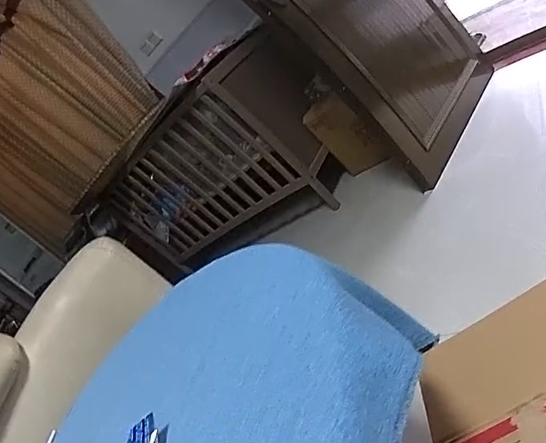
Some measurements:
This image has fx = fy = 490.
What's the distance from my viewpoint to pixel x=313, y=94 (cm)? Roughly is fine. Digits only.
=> 239
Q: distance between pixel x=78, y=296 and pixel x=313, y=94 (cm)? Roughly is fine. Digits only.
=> 166
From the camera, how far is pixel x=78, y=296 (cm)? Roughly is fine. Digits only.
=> 108
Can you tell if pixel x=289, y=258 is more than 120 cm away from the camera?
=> no
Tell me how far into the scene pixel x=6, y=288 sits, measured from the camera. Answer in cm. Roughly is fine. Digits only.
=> 449
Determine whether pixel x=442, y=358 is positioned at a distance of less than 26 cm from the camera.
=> no
